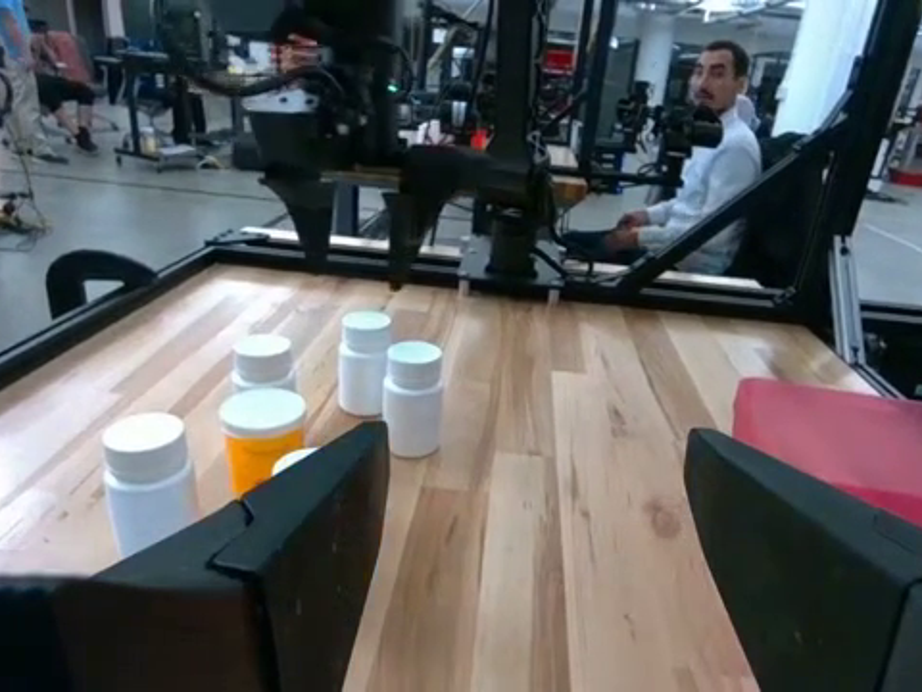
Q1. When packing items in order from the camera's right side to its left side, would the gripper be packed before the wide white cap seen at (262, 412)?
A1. yes

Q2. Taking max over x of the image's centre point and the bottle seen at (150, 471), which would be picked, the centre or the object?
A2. the centre

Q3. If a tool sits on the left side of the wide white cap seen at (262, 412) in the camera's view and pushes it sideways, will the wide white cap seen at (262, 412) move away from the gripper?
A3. no

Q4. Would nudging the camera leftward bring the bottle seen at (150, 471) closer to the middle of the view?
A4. yes

